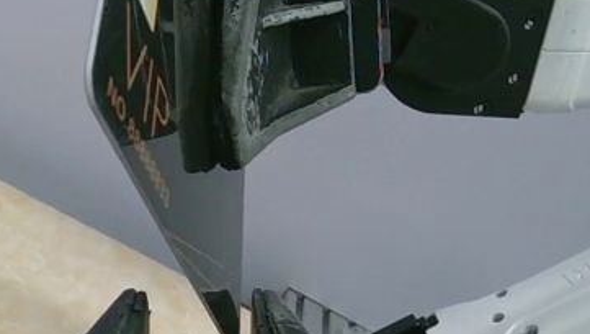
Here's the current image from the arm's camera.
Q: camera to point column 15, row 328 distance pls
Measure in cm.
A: 46.1
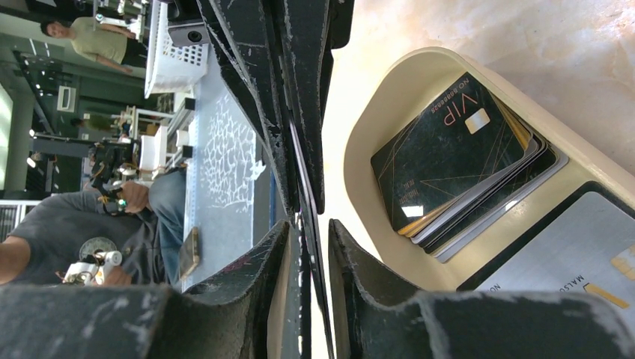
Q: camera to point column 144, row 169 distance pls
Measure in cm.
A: 99.2
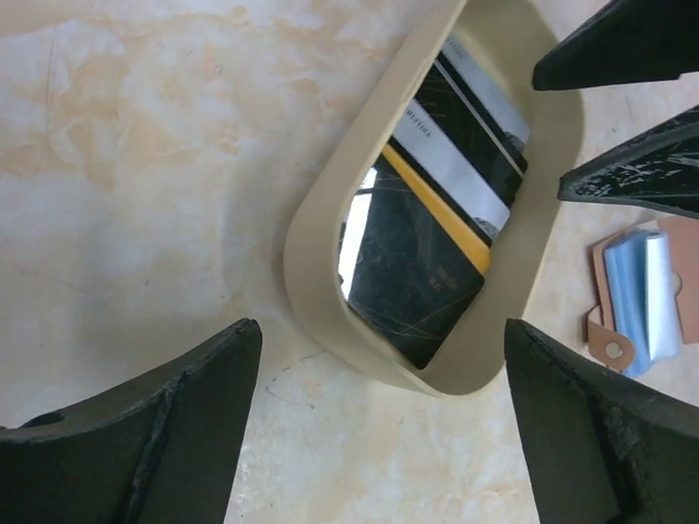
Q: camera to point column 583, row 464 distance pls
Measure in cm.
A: 8.2
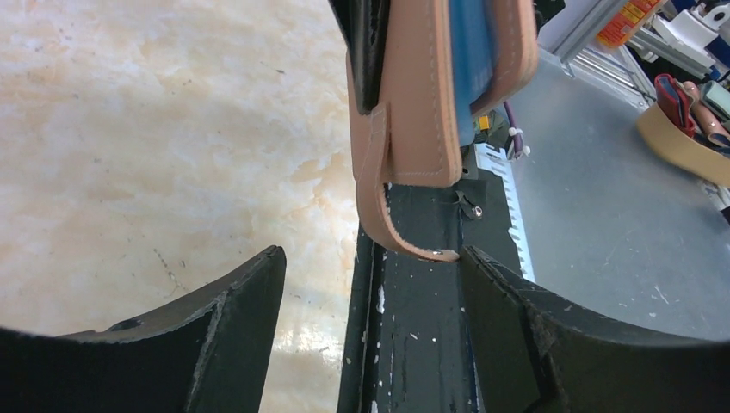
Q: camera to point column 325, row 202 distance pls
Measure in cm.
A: 25.3
